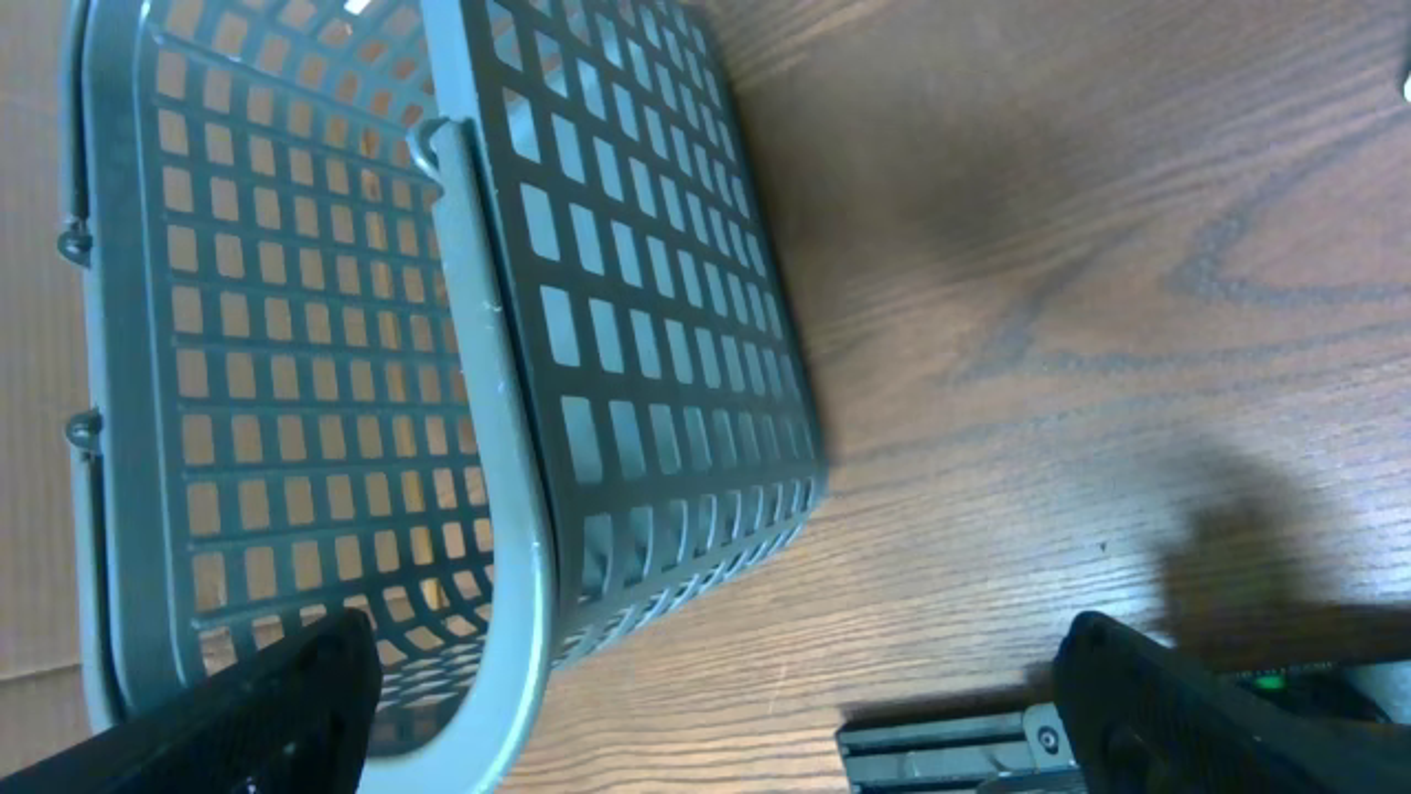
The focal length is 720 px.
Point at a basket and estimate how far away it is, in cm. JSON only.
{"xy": [389, 415], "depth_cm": 38.5}
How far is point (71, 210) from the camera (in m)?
0.280
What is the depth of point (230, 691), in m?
0.070
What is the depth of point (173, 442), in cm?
28.4
